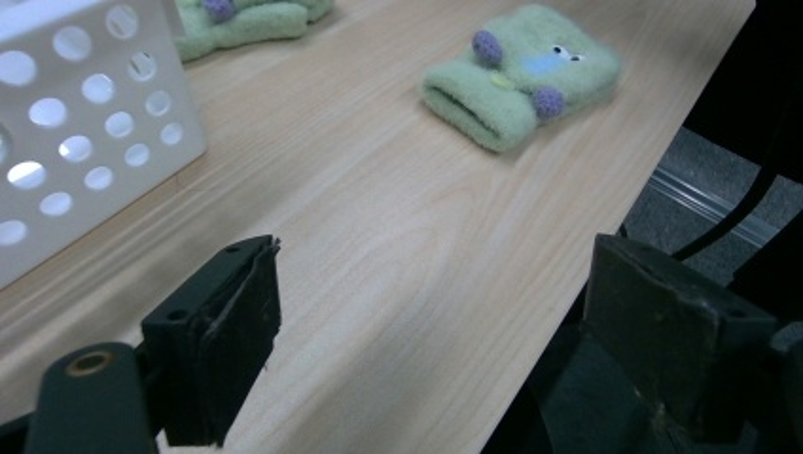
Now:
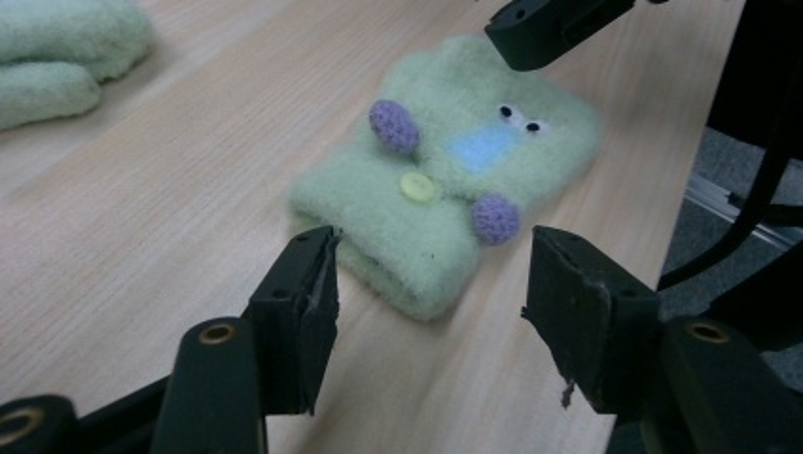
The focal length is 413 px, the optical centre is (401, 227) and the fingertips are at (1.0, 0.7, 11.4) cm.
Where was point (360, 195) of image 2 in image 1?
[467, 77]
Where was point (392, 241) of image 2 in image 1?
[486, 100]
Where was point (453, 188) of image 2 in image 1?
[522, 84]
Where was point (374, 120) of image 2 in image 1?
[476, 40]
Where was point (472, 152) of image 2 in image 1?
[534, 66]
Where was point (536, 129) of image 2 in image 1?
[577, 60]
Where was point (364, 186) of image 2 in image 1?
[469, 74]
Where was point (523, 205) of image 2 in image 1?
[566, 95]
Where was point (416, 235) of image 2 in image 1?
[500, 100]
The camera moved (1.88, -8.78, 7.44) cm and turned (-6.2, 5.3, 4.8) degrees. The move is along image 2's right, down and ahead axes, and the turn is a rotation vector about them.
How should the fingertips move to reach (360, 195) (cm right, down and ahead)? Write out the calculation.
Match in image 1: (467, 77)
Lens distortion: small
Corrected for the turn = (467, 77) rotated by (6.2, -5.3, -4.8) degrees = (415, 22)
Disparity in y = 22 − 195 = -173 px
Pixels from centre = 22 − 227 = -205 px
Depth = (focal length × move down − pixels from centre × move ahead) ÷ disparity = (413 × (-8.78) − (-205) × 7.44) ÷ (-173) = (-3626.14 − (-1525.2)) ÷ (-173) = -2100.94 ÷ (-173) = 12.1 cm
Right of the camera = (x − centre x) × depth ÷ focal length = (360 − 401) × 12.1 ÷ 413 = -1.2 cm
Down from the camera = (y − centre y) × depth ÷ focal length = (195 − 227) × 12.1 ÷ 413 = -0.9 cm
Offset = (right, down, depth) − fingertips = (-1.2, -0.9, 12.1) − (1.0, 0.7, 11.4) = (-2.2, -1.6, 0.7) cm
If I closed now, would that point be between the fingertips? maybe
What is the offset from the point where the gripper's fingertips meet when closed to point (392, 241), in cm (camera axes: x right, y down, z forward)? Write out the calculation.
Match in image 1: (486, 100)
Lens distortion: small
Corrected for the turn = (486, 100) rotated by (6.2, -5.3, -4.8) degrees = (436, 46)
Disparity in y = 46 − 241 = -195 px
Pixels from centre = 46 − 227 = -181 px
Depth = (focal length × move down − pixels from centre × move ahead) ÷ disparity = (413 × (-8.78) − (-181) × 7.44) ÷ (-195) = (-3626.14 − (-1346.64)) ÷ (-195) = -2279.5 ÷ (-195) = 11.7 cm
Right of the camera = (x − centre x) × depth ÷ focal length = (392 − 401) × 11.7 ÷ 413 = -0.3 cm
Down from the camera = (y − centre y) × depth ÷ focal length = (241 − 227) × 11.7 ÷ 413 = 0.4 cm
Offset = (right, down, depth) − fingertips = (-0.3, 0.4, 11.7) − (1.0, 0.7, 11.4) = (-1.3, -0.3, 0.3) cm
If I closed now, would that point be between the fingertips? yes
